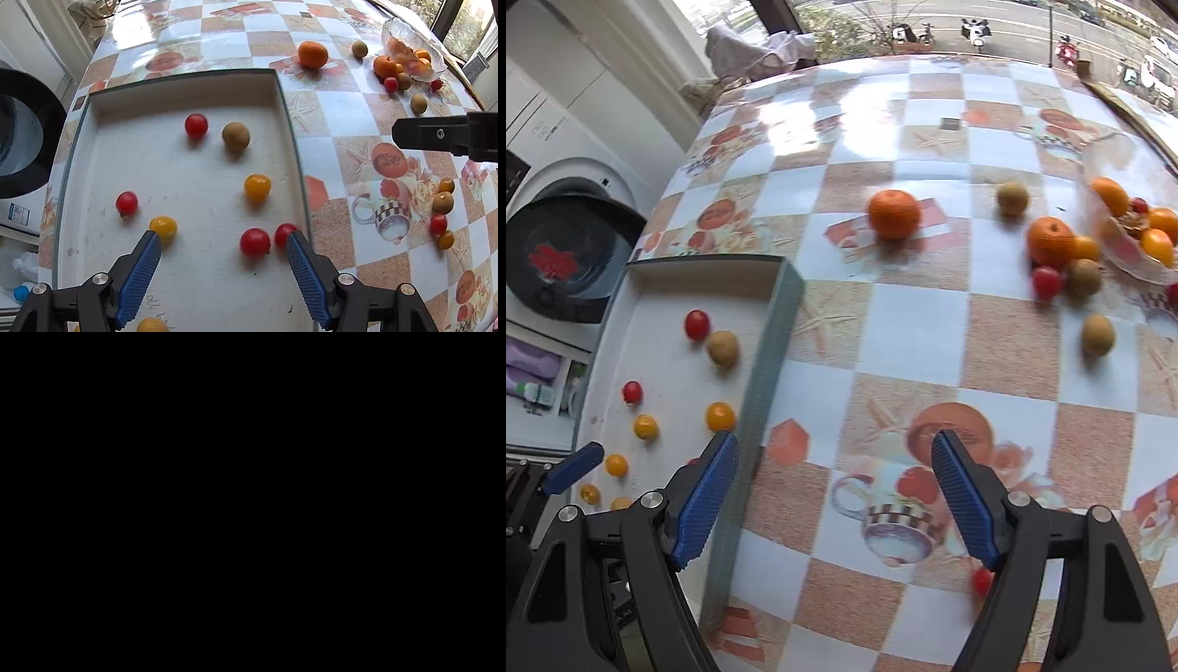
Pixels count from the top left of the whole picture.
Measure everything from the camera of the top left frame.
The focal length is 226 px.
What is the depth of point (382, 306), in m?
0.057
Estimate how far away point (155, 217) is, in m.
0.185
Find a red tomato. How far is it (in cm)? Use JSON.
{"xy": [126, 202], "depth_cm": 17.6}
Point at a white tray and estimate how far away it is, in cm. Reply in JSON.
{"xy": [180, 90], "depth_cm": 22.3}
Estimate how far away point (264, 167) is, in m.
0.197
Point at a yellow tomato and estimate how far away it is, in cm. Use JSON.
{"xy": [163, 228], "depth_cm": 16.3}
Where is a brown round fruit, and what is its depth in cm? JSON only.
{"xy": [235, 137], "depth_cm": 18.8}
